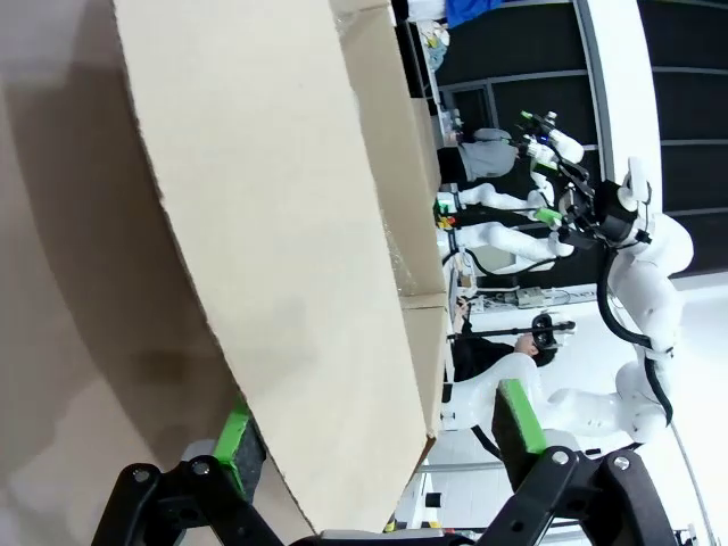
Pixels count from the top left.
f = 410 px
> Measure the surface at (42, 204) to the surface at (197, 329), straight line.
109 mm.
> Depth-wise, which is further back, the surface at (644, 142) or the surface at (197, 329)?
The surface at (644, 142).
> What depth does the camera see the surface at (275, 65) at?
146 mm.
